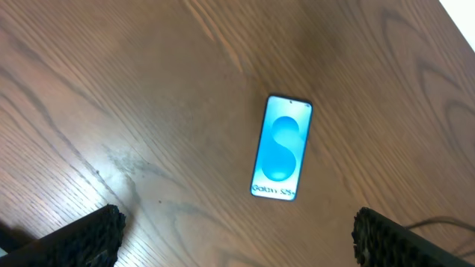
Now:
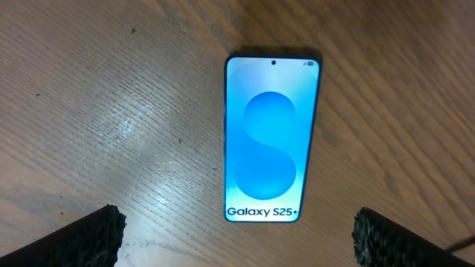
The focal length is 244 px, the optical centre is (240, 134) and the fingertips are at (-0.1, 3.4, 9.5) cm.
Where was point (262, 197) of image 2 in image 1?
[275, 179]
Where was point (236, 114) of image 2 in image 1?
[269, 125]
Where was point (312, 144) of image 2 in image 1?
[304, 151]
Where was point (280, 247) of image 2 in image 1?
[280, 222]
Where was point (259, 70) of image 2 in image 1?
[283, 105]
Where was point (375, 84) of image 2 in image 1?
[337, 123]
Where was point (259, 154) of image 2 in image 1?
[277, 150]
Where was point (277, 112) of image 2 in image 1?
[289, 128]
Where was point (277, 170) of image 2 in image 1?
[286, 163]
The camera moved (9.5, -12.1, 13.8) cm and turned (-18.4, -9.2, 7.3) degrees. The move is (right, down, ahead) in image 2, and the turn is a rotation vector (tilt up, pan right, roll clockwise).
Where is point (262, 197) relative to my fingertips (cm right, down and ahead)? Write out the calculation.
Match in image 1: (275, 179)
Lens distortion: small
Corrected for the turn = (275, 179) rotated by (18.4, 9.2, -7.3) degrees = (317, 93)
Disparity in y = 93 - 197 = -104 px
Pixels from centre = 93 - 134 = -41 px
Depth = (focal length · move down - pixels from centre · move ahead) / disparity = (244 · (-12.1) - (-41) · 13.8) / (-104) = (-2952.4 - (-565.8)) / (-104) = -2386.6 / (-104) = 22.9 cm
Right of the camera = (x - centre x) · depth / focal length = (262 - 240) · 22.9 / 244 = 2.1 cm
Down from the camera = (y - centre y) · depth / focal length = (197 - 134) · 22.9 / 244 = 5.9 cm
From the fingertips = (right, down, depth) - fingertips = (2.1, 5.9, 22.9) - (-0.1, 3.4, 9.5) = (2.2, 2.5, 13.4) cm
Would the fingertips close on that exact spot? no
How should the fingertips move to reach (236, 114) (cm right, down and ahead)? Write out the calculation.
Match in image 1: (269, 125)
Lens distortion: small
Corrected for the turn = (269, 125) rotated by (18.4, 9.2, -7.3) degrees = (307, 34)
Disparity in y = 34 - 114 = -80 px
Pixels from centre = 34 - 134 = -100 px
Depth = (focal length · move down - pixels from centre · move ahead) / disparity = (244 · (-12.1) - (-100) · 13.8) / (-80) = (-2952.4 - (-1380)) / (-80) = -1572.4 / (-80) = 19.7 cm
Right of the camera = (x - centre x) · depth / focal length = (236 - 240) · 19.7 / 244 = -0.3 cm
Down from the camera = (y - centre y) · depth / focal length = (114 - 134) · 19.7 / 244 = -1.6 cm
From the fingertips = (right, down, depth) - fingertips = (-0.3, -1.6, 19.7) - (-0.1, 3.4, 9.5) = (-0.2, -5.0, 10.2) cm
Would the fingertips close on that exact spot? no
